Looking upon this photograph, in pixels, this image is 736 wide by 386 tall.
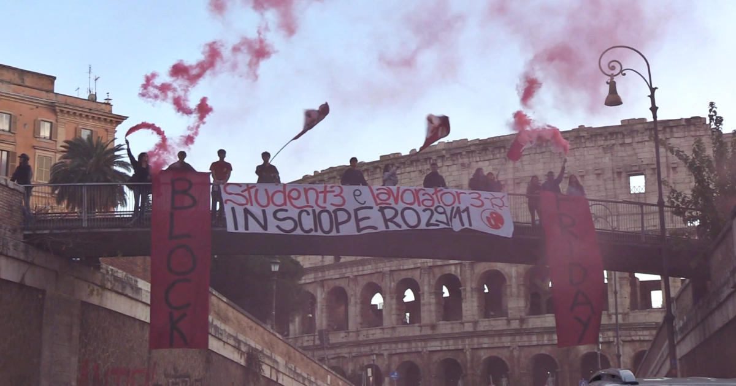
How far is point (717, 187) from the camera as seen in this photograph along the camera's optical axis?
2934 centimetres

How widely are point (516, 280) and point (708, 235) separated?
41.5m

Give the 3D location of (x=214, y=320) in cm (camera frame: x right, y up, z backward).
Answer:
(-444, -368, -3094)

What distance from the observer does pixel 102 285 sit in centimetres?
2592

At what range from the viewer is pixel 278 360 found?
35719mm

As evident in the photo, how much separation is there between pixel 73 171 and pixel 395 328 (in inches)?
1174

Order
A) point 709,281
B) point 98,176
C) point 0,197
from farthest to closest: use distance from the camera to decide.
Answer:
1. point 98,176
2. point 709,281
3. point 0,197

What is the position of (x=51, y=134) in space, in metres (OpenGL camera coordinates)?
(-20.13, 3.73, -68.12)

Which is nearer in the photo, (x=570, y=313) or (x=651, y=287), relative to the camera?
(x=570, y=313)

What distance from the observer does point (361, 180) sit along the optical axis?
25234 millimetres

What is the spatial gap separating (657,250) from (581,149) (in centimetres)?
4161

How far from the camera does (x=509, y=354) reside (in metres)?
69.4

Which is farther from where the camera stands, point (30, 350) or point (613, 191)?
point (613, 191)

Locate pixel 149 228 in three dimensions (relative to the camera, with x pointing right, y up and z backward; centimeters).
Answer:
(-483, -79, -2369)

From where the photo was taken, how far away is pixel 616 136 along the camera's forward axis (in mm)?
67875

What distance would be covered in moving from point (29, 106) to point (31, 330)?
154ft

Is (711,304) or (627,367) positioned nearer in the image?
(711,304)

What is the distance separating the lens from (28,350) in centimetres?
2264

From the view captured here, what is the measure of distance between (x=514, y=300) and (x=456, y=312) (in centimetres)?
634

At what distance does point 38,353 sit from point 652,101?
1731cm

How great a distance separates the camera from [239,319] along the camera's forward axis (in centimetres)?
3312

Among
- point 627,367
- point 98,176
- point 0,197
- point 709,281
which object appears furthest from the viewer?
point 627,367

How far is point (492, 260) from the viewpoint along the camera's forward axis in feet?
89.9
